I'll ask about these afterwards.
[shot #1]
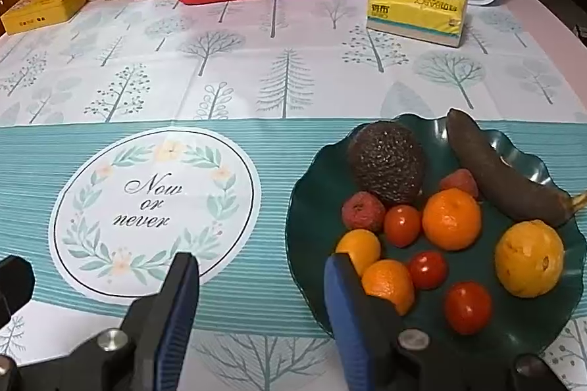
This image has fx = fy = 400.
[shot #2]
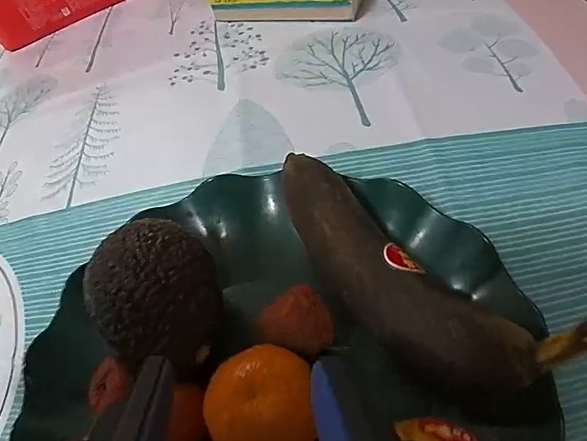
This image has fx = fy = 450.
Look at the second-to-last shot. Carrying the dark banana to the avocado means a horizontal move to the left in the frame.
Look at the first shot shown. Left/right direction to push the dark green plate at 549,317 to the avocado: left.
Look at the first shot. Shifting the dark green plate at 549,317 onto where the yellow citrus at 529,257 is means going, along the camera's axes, 0.02m to the left, 0.04m up and 0.01m forward.
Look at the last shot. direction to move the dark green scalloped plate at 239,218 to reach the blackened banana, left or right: right
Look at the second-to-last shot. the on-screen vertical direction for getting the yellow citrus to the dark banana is up
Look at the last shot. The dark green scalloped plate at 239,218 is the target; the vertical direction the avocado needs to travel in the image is up.
